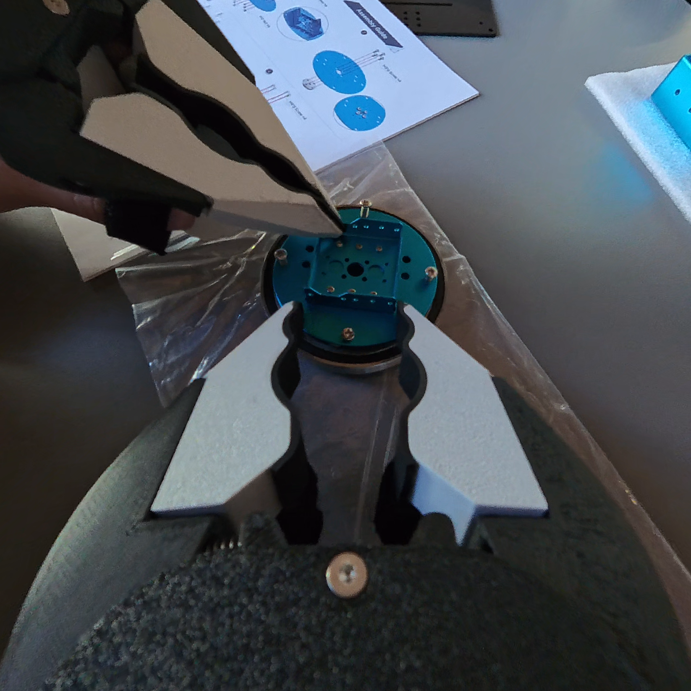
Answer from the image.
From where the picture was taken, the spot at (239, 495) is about 65mm away.
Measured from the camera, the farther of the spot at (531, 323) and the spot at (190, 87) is the spot at (531, 323).
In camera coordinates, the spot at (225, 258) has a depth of 193mm.
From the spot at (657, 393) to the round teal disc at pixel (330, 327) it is 166mm.
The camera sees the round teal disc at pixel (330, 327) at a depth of 154mm.
